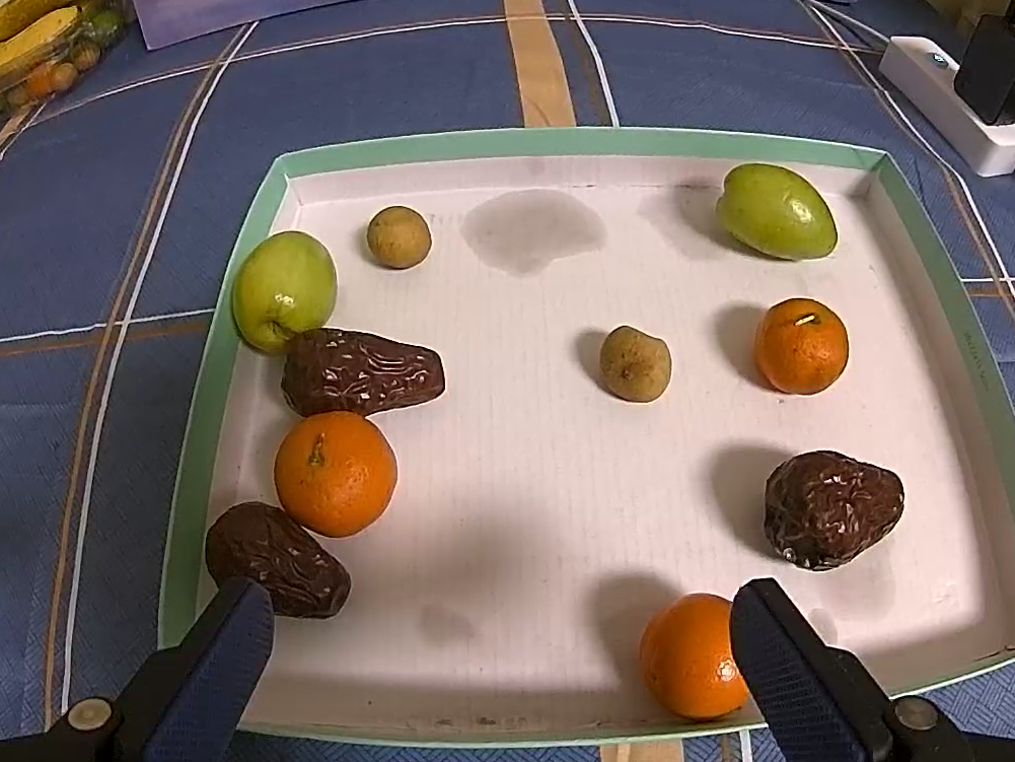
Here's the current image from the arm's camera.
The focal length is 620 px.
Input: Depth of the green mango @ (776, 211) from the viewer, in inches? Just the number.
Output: 8.6
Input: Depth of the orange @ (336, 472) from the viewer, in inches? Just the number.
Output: 6.9
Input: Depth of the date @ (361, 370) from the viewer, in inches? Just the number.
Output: 7.8
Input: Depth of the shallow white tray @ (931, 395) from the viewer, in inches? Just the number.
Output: 8.2
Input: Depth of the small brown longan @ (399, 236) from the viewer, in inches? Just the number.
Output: 9.1
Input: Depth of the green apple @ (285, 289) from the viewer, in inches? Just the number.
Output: 8.1
